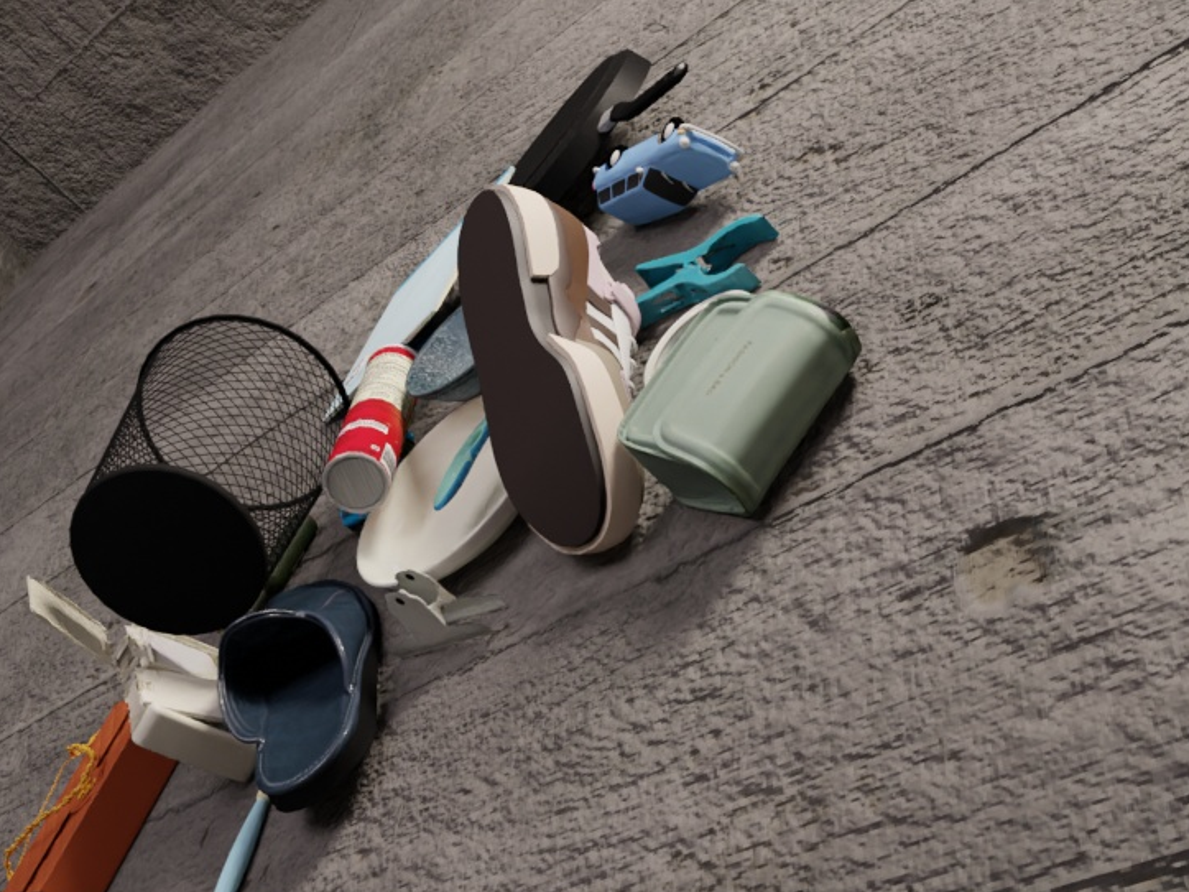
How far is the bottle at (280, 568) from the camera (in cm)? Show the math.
Edge pixels: (315, 519), (257, 608)
Actual size parallel to the image plane ~ 8.8 cm
Size in the image = sqrt((315 - 257)**2 + (608 - 519)**2) = 106 px
Focal length ~ 1510 px
Depth = focal length * actual size / size in the image = 1510 * 8.8 / 106 = 125.4 cm
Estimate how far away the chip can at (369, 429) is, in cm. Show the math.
Edge pixels: (408, 347), (343, 512)
Actual size parallel to the image plane ~ 14.0 cm
Size in the image = sqrt((408 - 343)**2 + (512 - 347)**2) = 177 px
Depth = focal length * actual size / size in the image = 1510 * 14.0 / 177 = 119.4 cm
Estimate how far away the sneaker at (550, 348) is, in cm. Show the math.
Edge pixels: (520, 186), (599, 554)
Actual size parallel to the image plane ~ 25.2 cm
Size in the image = sqrt((599 - 520)**2 + (554 - 186)**2) = 376 px
Depth = focal length * actual size / size in the image = 1510 * 25.2 / 376 = 101.2 cm
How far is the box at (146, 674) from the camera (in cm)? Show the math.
Edge pixels: (28, 576), (249, 778)
Actual size parallel to the image plane ~ 21.5 cm
Size in the image = sqrt((249 - 28)**2 + (778 - 576)**2) = 299 px
Depth = focal length * actual size / size in the image = 1510 * 21.5 / 299 = 108.6 cm
